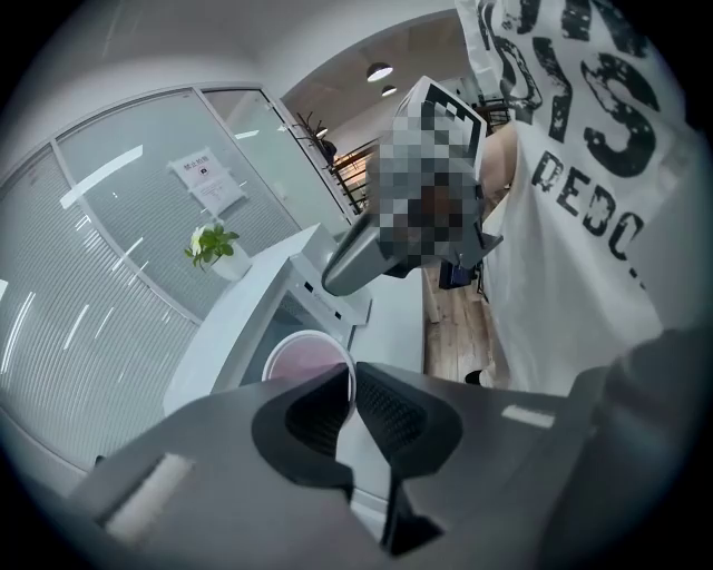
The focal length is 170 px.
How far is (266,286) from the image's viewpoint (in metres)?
0.233

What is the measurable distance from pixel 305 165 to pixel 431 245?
7.241ft

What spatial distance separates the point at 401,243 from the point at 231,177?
1408 millimetres

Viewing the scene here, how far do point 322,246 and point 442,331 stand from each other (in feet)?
3.361

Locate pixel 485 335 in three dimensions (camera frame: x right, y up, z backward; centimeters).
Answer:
(79.8, -33.4, -84.4)

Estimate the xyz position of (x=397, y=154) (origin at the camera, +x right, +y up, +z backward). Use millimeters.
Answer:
(26, 76, -85)

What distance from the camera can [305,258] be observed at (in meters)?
0.268

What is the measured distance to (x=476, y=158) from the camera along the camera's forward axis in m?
0.086

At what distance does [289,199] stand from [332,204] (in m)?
0.761

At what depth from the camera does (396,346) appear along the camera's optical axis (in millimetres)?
341

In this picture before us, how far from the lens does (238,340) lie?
0.597 feet

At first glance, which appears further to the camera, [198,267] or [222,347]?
[198,267]

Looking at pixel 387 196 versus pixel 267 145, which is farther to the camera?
pixel 267 145

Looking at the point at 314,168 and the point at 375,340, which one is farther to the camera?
the point at 314,168

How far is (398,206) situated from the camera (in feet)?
0.333

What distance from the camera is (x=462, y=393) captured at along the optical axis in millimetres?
56

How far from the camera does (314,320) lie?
340mm

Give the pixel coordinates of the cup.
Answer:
[306,360]
